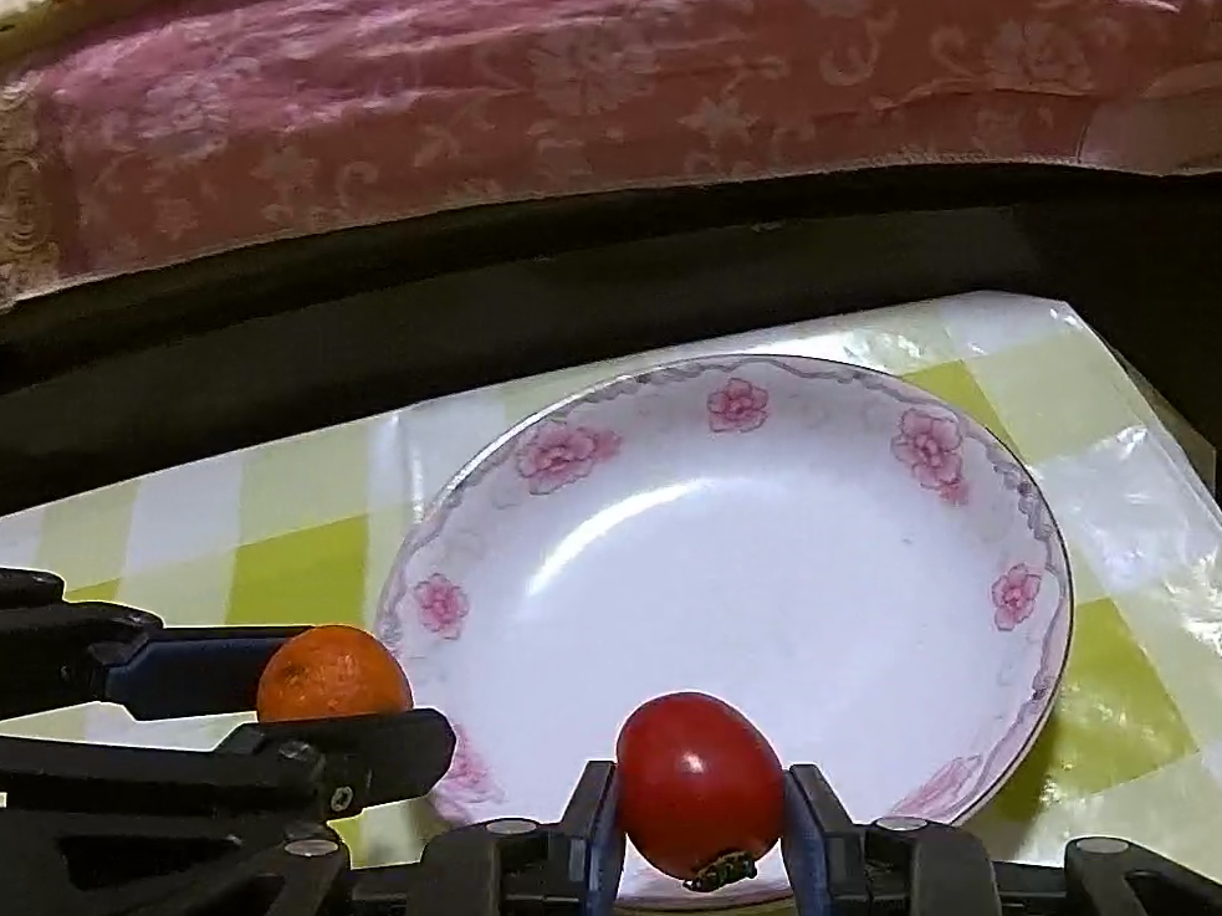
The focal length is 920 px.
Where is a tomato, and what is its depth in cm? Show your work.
Position in the image: (700, 788)
Edges: (696, 692), (705, 892)
Span in pixels = sqrt((705 - 696)^2 + (892 - 692)^2) = 200 px
True span ≈ 3.4 cm
Depth = focal length * true span / span in pixels = 920 * 3.4 / 200 = 15.6 cm
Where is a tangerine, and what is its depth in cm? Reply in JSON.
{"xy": [330, 676], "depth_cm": 17.2}
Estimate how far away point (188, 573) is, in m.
0.308
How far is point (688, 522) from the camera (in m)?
0.284
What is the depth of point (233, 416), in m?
0.358
